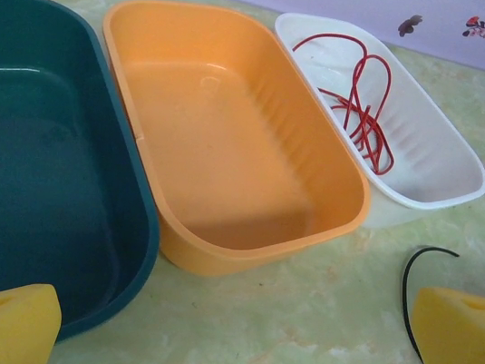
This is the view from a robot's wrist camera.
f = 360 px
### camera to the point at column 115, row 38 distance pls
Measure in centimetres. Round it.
approx. 28 cm

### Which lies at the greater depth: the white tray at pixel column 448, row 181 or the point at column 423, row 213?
the white tray at pixel column 448, row 181

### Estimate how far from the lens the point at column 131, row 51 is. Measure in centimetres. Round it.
approx. 32 cm

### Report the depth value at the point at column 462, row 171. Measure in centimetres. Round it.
approx. 36 cm

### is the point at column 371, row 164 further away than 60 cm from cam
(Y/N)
N

